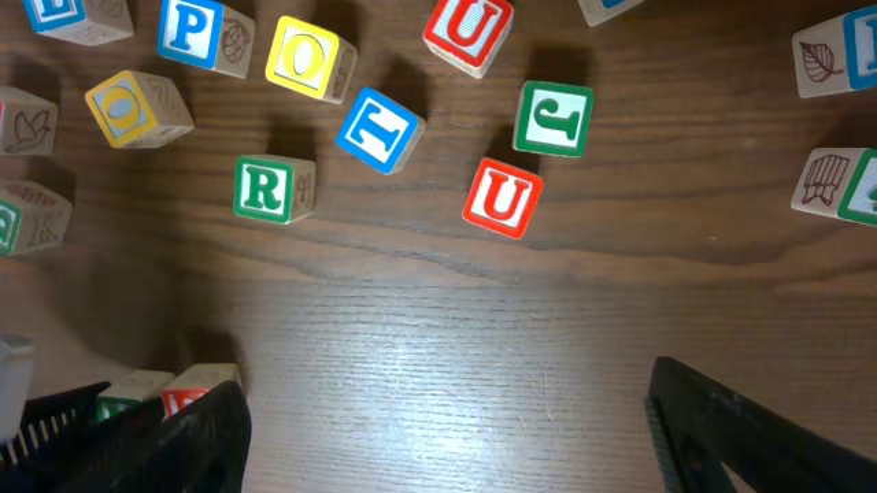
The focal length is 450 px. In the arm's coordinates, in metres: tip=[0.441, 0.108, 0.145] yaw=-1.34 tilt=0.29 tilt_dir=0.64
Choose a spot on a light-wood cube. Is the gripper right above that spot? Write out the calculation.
Light-wood cube: pixel (34, 210)
Spot straight below the gripper: (468, 262)
Gap right in the image: about -0.239 m
Gap up in the image: about 0.027 m
Image right, in the arm's axes = (cos(yaw), sin(yaw)) = (cos(-1.34), sin(-1.34)) = (0.229, -0.973)
Image up, in the arm's axes = (-sin(yaw), cos(yaw)) = (0.973, 0.229)
Move = gap right * image right + gap up * image up = -0.239 * (0.229, -0.973) + 0.027 * (0.973, 0.229) = (-0.028, 0.239) m
Goal = tip + move = (0.441, 0.108) + (-0.028, 0.239) = (0.413, 0.347) m
Distance to move = sqrt((-0.028)^2 + 0.239^2) = 0.241 m
Lined up (within 0.02 m)? 0.241 >= 0.02, so no
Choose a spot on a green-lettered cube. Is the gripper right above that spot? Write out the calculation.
Green-lettered cube: pixel (555, 104)
Spot straight below the gripper: (468, 262)
Gap right in the image: about 0.038 m
Gap up in the image: about 0.078 m
Image right, in the arm's axes = (cos(yaw), sin(yaw)) = (cos(-1.34), sin(-1.34)) = (0.229, -0.973)
Image up, in the arm's axes = (-sin(yaw), cos(yaw)) = (0.973, 0.229)
Move = gap right * image right + gap up * image up = 0.038 * (0.229, -0.973) + 0.078 * (0.973, 0.229) = (0.085, -0.019) m
Goal = tip + move = (0.441, 0.108) + (0.085, -0.019) = (0.526, 0.089) m
Distance to move = sqrt(0.085^2 + (-0.019)^2) = 0.087 m
Lined up (within 0.02 m)? 0.087 >= 0.02, so no
